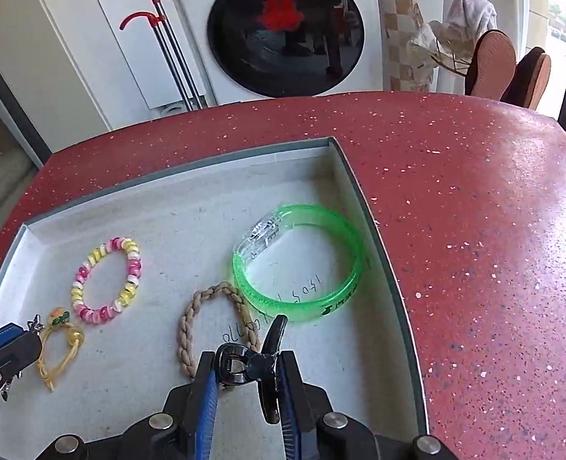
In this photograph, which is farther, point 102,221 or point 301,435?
point 102,221

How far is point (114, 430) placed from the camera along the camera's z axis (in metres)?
0.127

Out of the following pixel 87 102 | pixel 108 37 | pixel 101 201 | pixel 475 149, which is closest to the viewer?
pixel 101 201

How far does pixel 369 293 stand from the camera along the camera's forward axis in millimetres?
159

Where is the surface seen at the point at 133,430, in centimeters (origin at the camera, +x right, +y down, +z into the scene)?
(-3.6, 4.8, 5.8)

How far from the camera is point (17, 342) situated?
0.117 m

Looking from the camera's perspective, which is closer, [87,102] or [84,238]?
[84,238]

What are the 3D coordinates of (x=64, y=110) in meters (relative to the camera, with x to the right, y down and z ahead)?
(-0.626, -0.393, 0.722)

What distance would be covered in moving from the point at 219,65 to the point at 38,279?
962mm

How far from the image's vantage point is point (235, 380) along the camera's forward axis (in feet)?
0.344

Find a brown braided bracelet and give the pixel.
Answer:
[185, 338]

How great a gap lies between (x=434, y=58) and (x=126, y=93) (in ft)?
3.166

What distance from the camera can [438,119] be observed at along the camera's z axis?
28.6cm

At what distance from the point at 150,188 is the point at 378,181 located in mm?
174

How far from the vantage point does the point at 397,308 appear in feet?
0.423

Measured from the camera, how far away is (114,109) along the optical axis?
84.8 cm

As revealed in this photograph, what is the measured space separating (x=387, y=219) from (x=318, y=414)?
6.14 inches

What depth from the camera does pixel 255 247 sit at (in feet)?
0.613
